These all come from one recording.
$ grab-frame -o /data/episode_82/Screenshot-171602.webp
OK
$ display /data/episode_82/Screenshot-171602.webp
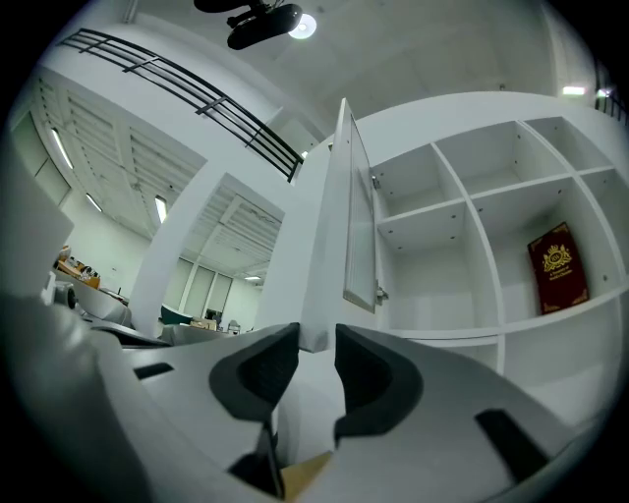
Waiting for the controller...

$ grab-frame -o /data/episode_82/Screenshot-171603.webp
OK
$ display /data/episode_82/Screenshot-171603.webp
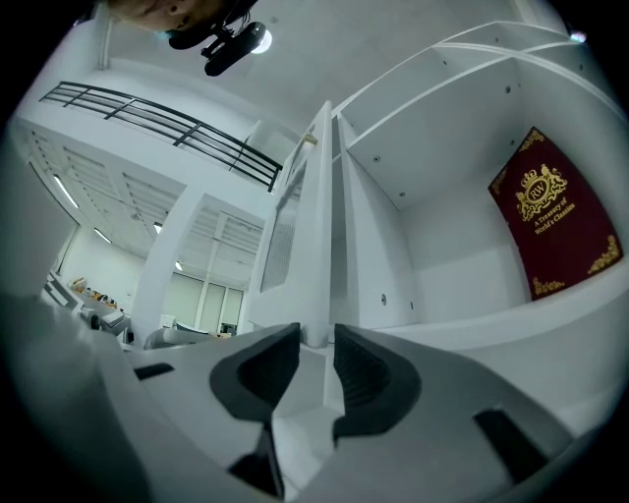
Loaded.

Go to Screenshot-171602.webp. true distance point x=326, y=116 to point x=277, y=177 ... 2.94m
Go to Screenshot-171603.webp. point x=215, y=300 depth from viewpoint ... 5.32m
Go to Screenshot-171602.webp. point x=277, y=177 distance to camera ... 1.74m
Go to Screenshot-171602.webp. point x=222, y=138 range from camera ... 1.22m
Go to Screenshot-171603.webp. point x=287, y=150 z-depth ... 3.42m
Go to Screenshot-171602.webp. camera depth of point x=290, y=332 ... 0.09m
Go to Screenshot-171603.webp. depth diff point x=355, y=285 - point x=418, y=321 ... -0.11m
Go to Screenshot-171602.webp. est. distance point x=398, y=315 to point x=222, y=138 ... 2.10m
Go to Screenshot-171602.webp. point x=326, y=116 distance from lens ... 3.04m
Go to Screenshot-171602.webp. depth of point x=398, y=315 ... 0.50m
